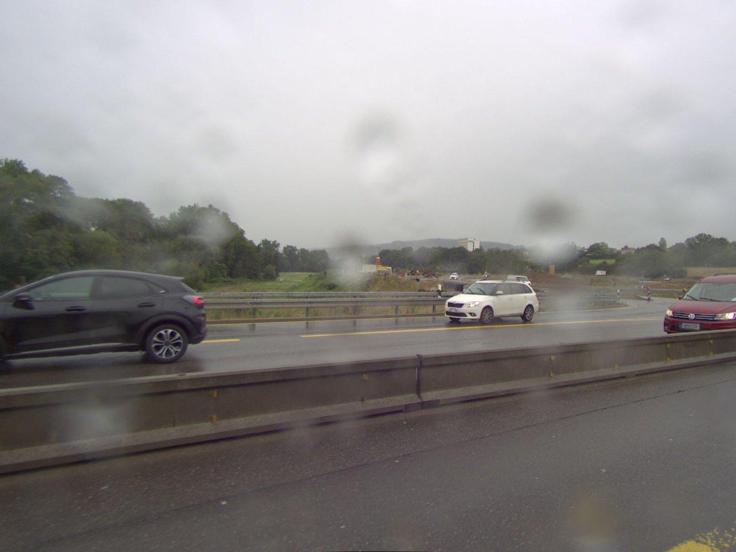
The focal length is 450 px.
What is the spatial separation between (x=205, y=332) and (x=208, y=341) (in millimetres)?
166

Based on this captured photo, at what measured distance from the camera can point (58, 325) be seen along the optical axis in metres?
7.07

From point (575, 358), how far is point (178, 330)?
646 centimetres

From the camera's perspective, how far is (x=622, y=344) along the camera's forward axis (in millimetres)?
7085

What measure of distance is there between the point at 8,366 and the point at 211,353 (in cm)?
284

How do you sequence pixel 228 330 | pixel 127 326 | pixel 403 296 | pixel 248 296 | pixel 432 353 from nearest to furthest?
pixel 432 353
pixel 127 326
pixel 228 330
pixel 248 296
pixel 403 296

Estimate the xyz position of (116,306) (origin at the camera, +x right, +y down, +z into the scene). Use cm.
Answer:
(-401, 47, 737)

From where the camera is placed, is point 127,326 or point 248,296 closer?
point 127,326

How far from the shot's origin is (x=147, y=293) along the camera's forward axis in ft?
25.6

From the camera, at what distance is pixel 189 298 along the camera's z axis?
26.4ft

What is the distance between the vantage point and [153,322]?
7.70 m

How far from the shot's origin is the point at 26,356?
677 centimetres

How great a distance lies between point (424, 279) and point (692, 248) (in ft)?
183

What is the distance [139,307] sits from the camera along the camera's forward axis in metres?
7.59

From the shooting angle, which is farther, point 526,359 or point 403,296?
point 403,296

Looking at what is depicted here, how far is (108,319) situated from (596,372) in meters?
7.63

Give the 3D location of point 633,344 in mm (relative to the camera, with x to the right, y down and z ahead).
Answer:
(4391, 1089, 7348)

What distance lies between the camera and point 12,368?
672cm

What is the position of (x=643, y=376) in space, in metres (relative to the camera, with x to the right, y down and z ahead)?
(4.17, 1.46, 6.70)

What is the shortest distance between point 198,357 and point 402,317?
11.9 meters

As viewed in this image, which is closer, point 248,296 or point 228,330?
point 228,330

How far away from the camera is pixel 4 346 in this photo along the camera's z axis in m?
6.71

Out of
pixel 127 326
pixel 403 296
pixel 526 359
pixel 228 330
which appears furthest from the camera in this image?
pixel 403 296
